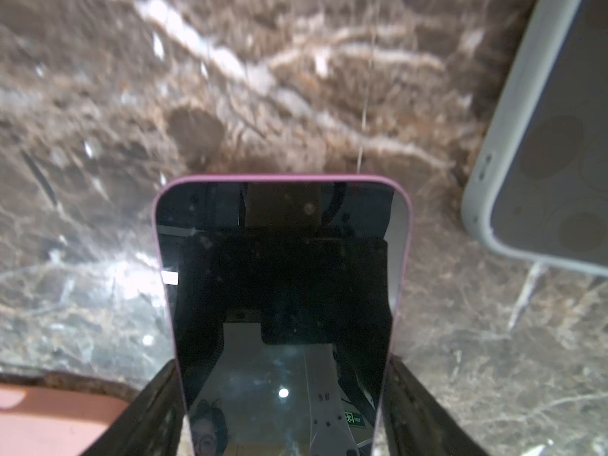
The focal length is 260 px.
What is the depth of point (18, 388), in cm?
9.6
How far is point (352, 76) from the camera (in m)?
0.069
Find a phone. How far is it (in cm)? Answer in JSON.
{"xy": [282, 252], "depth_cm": 7.9}
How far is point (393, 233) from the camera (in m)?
0.079
